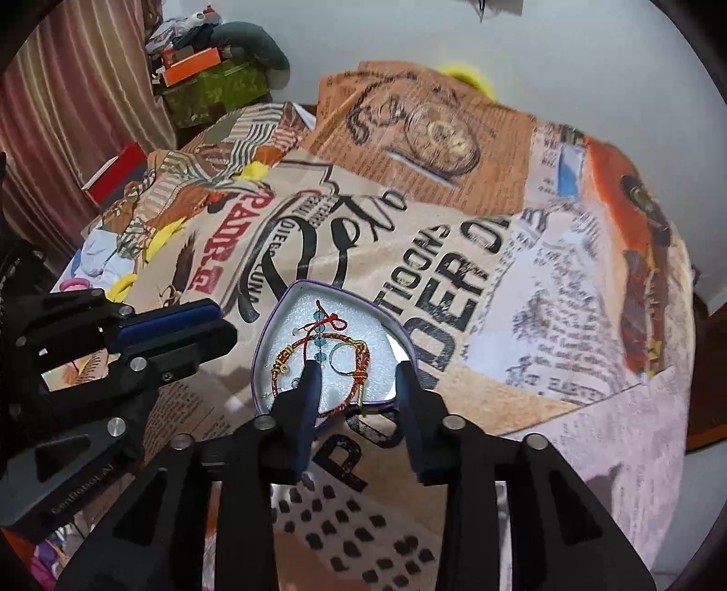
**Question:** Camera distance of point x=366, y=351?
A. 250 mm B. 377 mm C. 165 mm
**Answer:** C.

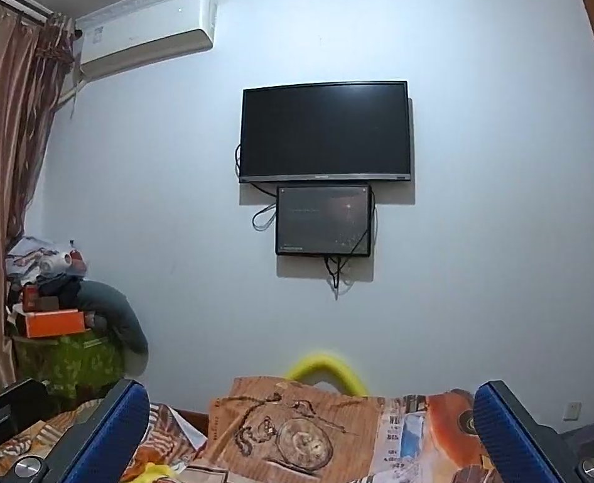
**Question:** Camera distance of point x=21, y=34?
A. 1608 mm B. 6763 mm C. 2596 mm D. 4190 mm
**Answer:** A.

